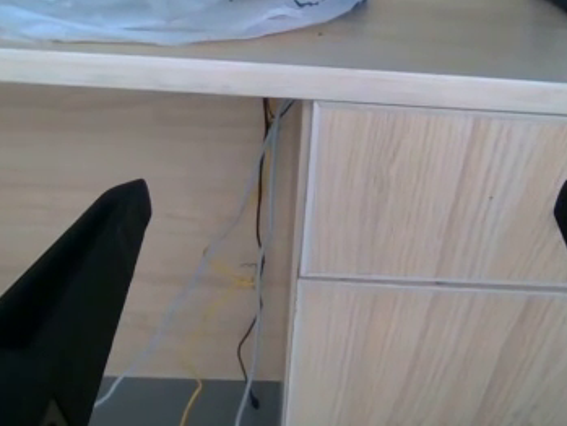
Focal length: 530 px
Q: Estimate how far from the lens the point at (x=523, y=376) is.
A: Around 16.2 in.
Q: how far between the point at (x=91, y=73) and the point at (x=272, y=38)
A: Around 3.7 in.
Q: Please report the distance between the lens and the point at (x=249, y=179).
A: Around 33.5 in.
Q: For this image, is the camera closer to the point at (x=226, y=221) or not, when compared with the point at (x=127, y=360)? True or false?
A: True.
